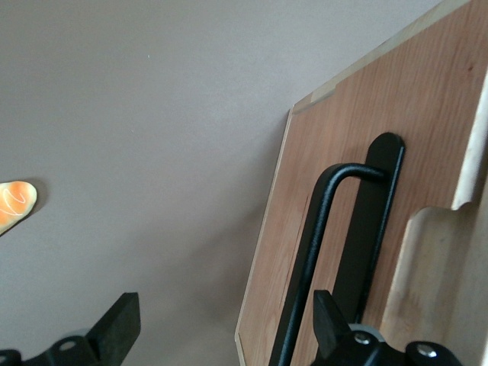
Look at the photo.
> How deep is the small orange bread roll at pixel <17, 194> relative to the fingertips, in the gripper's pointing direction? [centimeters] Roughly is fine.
18 centimeters
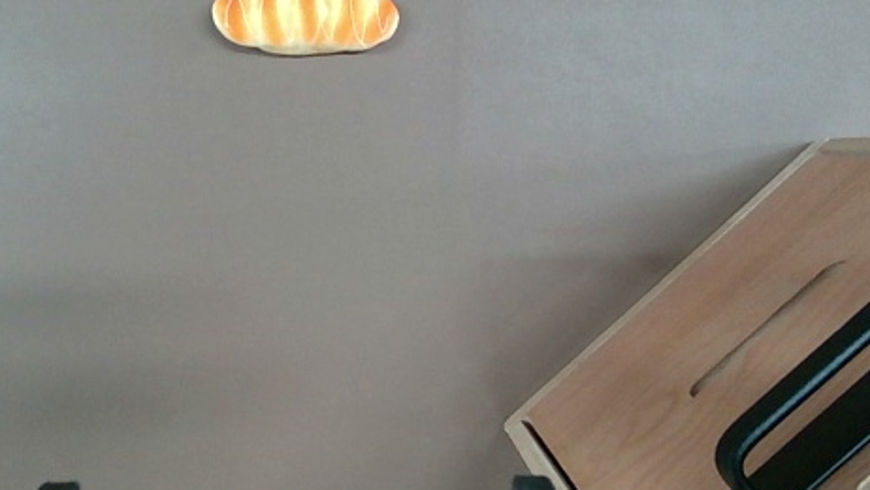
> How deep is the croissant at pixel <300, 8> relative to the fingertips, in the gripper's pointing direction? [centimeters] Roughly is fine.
38 centimeters
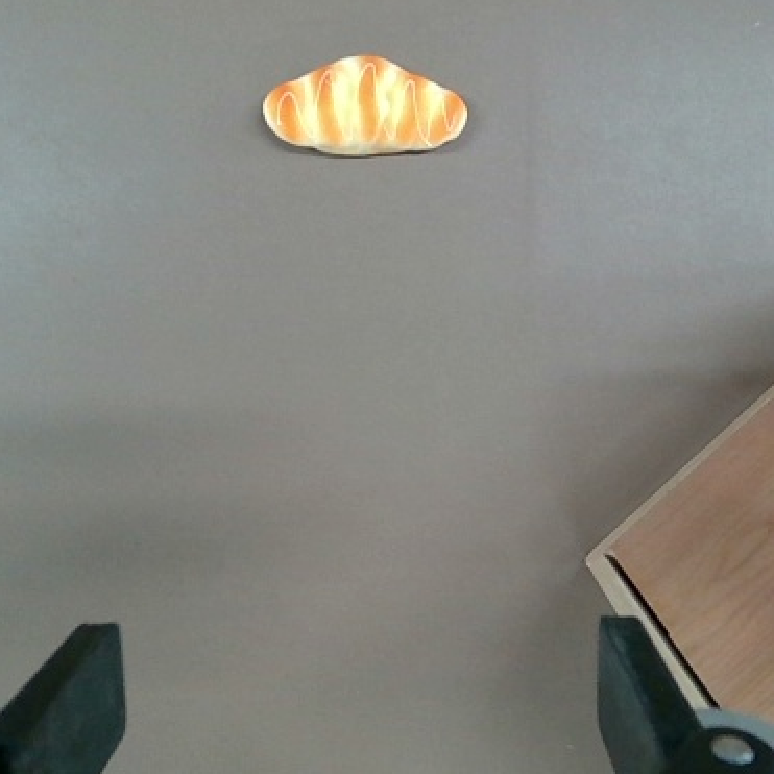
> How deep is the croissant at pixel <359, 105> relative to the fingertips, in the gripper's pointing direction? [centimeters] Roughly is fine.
39 centimeters
